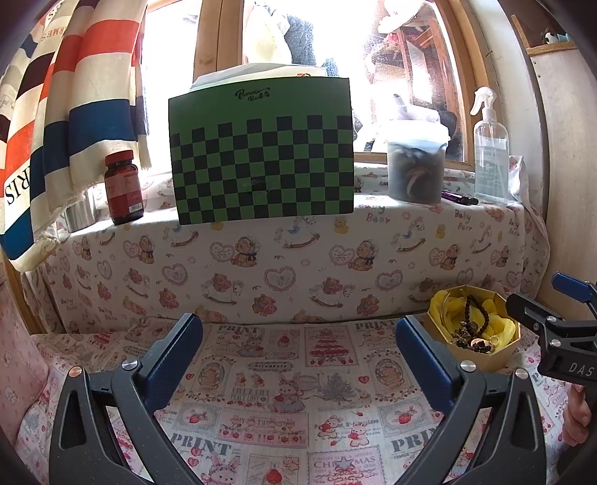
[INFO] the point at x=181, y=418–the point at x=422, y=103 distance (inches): 41.4
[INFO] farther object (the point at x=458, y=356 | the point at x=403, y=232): point at x=403, y=232
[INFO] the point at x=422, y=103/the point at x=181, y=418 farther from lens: point at x=422, y=103
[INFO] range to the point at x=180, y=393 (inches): 6.7
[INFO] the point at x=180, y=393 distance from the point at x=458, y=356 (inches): 10.5
